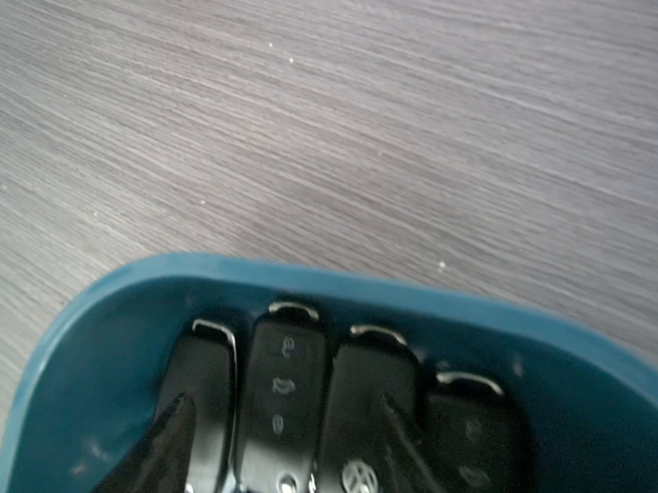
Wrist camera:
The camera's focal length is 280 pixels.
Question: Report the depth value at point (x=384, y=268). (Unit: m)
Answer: It's 0.128 metres away.

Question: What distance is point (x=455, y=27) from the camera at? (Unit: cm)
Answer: Depth: 14.0 centimetres.

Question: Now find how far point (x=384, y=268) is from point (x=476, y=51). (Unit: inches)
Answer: About 4.0 inches, straight-line.

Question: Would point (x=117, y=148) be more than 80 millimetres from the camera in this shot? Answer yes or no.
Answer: yes

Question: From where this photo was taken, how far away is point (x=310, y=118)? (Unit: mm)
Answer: About 139 millimetres.

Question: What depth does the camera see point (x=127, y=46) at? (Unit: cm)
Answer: I'd say 15.4 centimetres.

